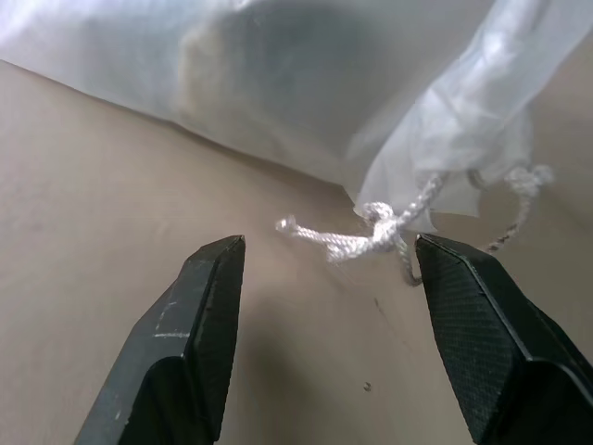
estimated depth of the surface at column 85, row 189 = 11.6 centimetres.
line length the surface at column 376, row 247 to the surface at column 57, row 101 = 12.7 centimetres.
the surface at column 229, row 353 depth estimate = 8.2 centimetres.
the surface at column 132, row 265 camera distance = 10.2 centimetres.
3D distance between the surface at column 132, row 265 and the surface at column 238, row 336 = 3.6 centimetres.
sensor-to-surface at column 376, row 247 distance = 10.1 centimetres.
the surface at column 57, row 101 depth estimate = 13.4 centimetres.
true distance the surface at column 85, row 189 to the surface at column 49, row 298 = 3.9 centimetres.
